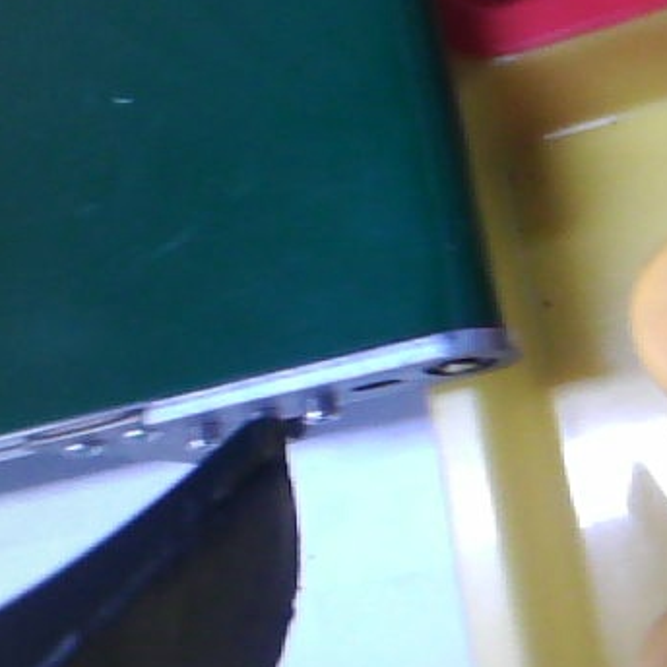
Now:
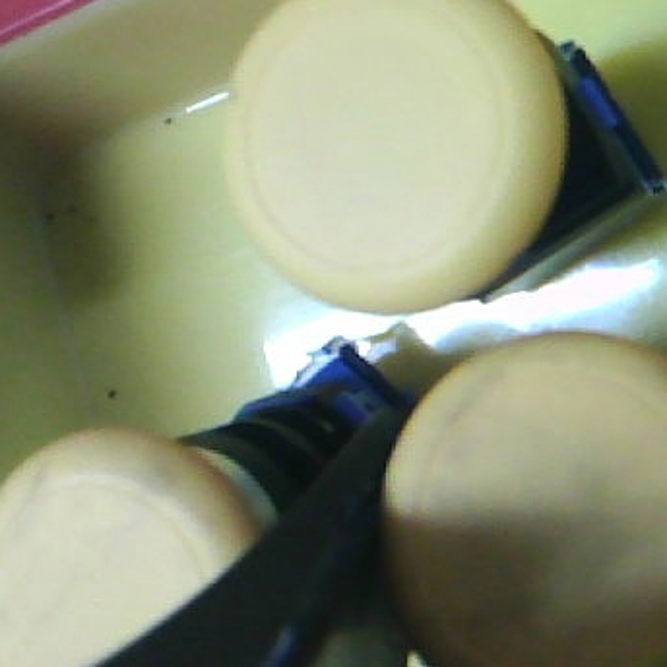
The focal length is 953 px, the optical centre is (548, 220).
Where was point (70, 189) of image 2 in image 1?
[530, 163]
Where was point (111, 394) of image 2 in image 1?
[548, 305]
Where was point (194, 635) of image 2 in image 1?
on the gripper
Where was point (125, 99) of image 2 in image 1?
[591, 102]
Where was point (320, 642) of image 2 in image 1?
on the gripper
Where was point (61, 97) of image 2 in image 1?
[557, 93]
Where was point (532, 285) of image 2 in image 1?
out of view
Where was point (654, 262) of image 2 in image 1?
out of view
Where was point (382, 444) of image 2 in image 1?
on the gripper
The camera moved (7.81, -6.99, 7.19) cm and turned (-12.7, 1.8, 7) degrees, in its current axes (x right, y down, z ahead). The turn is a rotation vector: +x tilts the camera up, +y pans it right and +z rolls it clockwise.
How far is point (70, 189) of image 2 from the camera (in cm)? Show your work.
Same point in image 1: (530, 163)
Lens distortion: small
Without the rotation = (530, 163) rotated by (12.7, -1.8, -7) degrees = (478, -50)
Shift in x = 478 - 70 = 408 px
Pixels from centre = 478 - 548 = -70 px
Depth = (focal length * move right - pixels from centre * move ahead) / shift = (953 * 7.81 - (-70) * 7.19) / 408 = (7442.93 - (-503.3)) / 408 = 7946.23 / 408 = 19.5 cm
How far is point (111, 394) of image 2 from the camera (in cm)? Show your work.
Same point in image 1: (548, 305)
Lens distortion: small
Without the rotation = (548, 305) rotated by (12.7, -1.8, -7) degrees = (515, 95)
Shift in x = 515 - 111 = 404 px
Pixels from centre = 515 - 548 = -33 px
Depth = (focal length * move right - pixels from centre * move ahead) / shift = (953 * 7.81 - (-33) * 7.19) / 404 = (7442.93 - (-237.27)) / 404 = 7680.2 / 404 = 19.0 cm
